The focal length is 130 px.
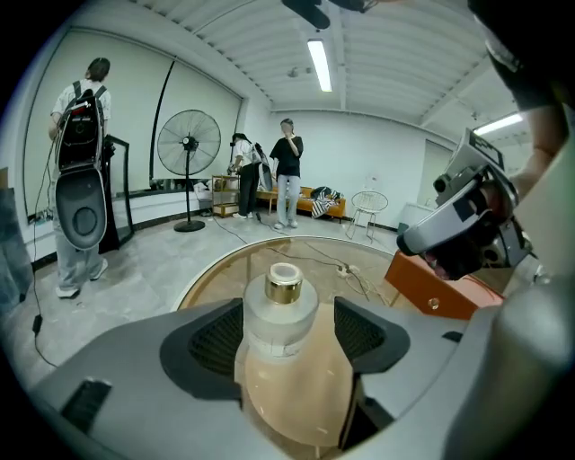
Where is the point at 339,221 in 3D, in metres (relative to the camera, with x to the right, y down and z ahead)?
(1.142, -0.234, 3.033)

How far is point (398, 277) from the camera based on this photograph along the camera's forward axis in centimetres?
24.9

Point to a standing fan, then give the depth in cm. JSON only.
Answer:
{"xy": [188, 145], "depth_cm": 119.6}

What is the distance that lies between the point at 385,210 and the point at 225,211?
138.03 inches

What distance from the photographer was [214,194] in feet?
7.107

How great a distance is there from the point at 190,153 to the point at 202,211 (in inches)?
45.03

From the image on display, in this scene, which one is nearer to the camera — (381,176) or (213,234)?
(213,234)

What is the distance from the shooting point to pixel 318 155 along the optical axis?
3.086 metres

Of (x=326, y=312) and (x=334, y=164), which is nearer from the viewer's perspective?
(x=326, y=312)

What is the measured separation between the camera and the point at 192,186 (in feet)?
6.648

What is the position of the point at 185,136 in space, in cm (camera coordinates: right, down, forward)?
(-121.2, -111.1, 114.9)

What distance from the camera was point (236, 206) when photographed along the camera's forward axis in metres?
2.371

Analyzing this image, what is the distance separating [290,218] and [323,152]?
2.135 m

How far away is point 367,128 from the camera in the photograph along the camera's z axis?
2525 mm

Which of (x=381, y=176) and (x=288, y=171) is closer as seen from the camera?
(x=288, y=171)

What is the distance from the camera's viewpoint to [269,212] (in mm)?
2713

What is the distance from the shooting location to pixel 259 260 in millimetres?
353

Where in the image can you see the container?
(280, 310)

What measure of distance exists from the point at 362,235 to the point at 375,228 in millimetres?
1075
